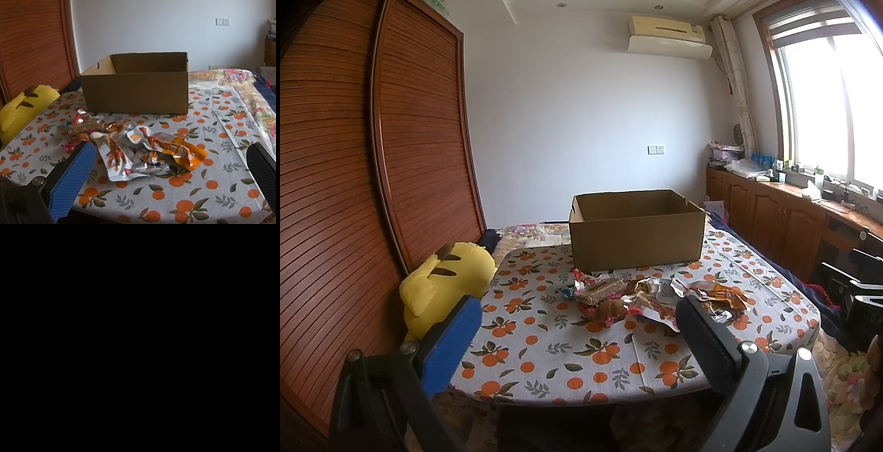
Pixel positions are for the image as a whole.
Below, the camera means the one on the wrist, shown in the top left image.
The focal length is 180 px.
Input: From the camera, how far is the yellow plush toy at 25,112 (cm)?
Output: 73.5
Input: Could you check which is nearer to the camera, the spot at pixel 161,20 or the orange-print cloth at 191,196?
Output: orange-print cloth at 191,196
Input: the depth at the spot at pixel 190,179 (cm)?
Output: 30.1
Input: Answer this for the image: the floral blanket at 273,119 closer to the camera than the spot at pixel 193,12? Write 1 for yes and 0 for no.
Output: 1
Input: Would you say the open brown cardboard box at 136,87 or the spot at pixel 77,3 is farther from the camera?
Output: spot at pixel 77,3
Input: does the camera sit more than 48 cm from the spot at pixel 126,66
Write 1 for yes and 0 for no.
Output: 1
